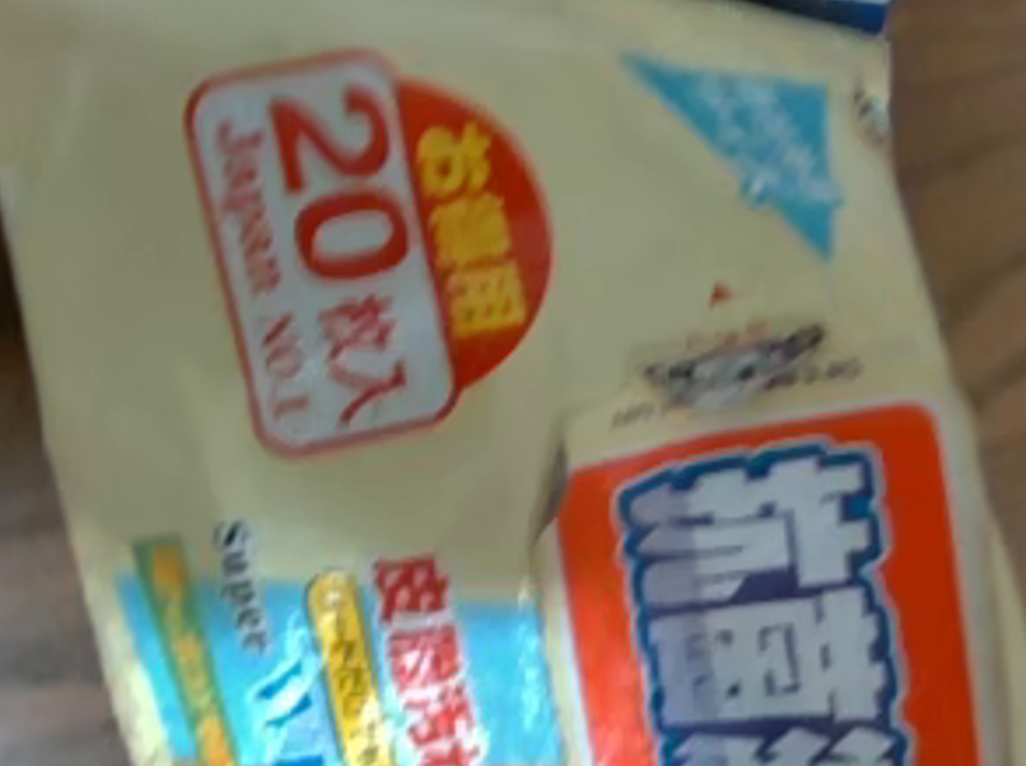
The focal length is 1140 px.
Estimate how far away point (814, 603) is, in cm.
12.3
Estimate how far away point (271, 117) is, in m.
0.110
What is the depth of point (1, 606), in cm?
13.9
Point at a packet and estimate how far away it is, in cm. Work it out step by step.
Location: (541, 550)
Opposite edges: (82, 570), (960, 405)
Size in pixels = √((960 − 82)² + (570 − 405)²) = 893 px
Actual size ≈ 9.5 cm
Depth = focal length × actual size / size in pixels = 1140 × 9.5 / 893 = 12.1 cm
